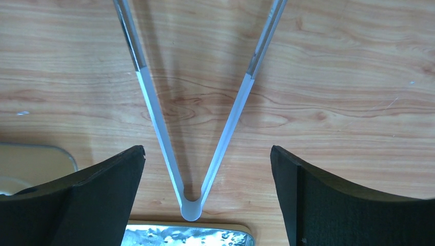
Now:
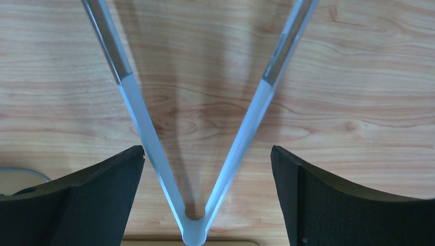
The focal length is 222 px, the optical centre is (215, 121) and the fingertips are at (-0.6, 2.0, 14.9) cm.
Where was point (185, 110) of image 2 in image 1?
[185, 98]
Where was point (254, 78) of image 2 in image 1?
[240, 73]
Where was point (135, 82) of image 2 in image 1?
[148, 75]
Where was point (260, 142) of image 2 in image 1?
[248, 128]
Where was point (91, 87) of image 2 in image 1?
[112, 78]
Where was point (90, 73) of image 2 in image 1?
[113, 66]
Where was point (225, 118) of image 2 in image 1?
[218, 106]
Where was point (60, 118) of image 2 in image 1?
[86, 103]
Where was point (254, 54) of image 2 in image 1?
[240, 54]
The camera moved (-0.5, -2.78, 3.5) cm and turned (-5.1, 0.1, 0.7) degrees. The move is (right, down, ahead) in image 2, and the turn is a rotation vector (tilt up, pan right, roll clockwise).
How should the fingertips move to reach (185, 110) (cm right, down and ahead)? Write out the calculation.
In image 1: (185, 98)
Lens distortion: small
With the camera's turn undone = (185, 98) rotated by (5.1, -0.1, -0.7) degrees = (184, 78)
Shift in y = 78 - 110 = -32 px
Pixels from centre = 78 - 121 = -43 px
Depth = (focal length × move down - pixels from centre × move ahead) / shift = (222 × (-2.78) - (-43) × 3.5) / (-32) = (-617.16 - (-150.5)) / (-32) = -466.66 / (-32) = 14.6 cm
Right of the camera = (x - centre x) × depth / focal length = (185 - 215) × 14.6 / 222 = -2.0 cm
Down from the camera = (y - centre y) × depth / focal length = (110 - 121) × 14.6 / 222 = -0.7 cm
From the fingertips = (right, down, depth) - fingertips = (-2.0, -0.7, 14.6) - (-0.6, 2.0, 14.9) = (-1.4, -2.7, -0.3) cm
Between the fingers? no
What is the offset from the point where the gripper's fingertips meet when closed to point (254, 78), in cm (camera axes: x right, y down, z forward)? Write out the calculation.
In image 1: (240, 73)
Lens distortion: small
With the camera's turn undone = (240, 73) rotated by (5.1, -0.1, -0.7) degrees = (239, 52)
Shift in y = 52 - 78 = -26 px
Pixels from centre = 52 - 121 = -69 px
Depth = (focal length × move down - pixels from centre × move ahead) / shift = (222 × (-2.78) - (-69) × 3.5) / (-26) = (-617.16 - (-241.5)) / (-26) = -375.66 / (-26) = 14.4 cm
Right of the camera = (x - centre x) × depth / focal length = (254 - 215) × 14.4 / 222 = 2.5 cm
Down from the camera = (y - centre y) × depth / focal length = (78 - 121) × 14.4 / 222 = -2.8 cm
From the fingertips = (right, down, depth) - fingertips = (2.5, -2.8, 14.4) - (-0.6, 2.0, 14.9) = (3.1, -4.8, -0.5) cm
Between the fingers? no
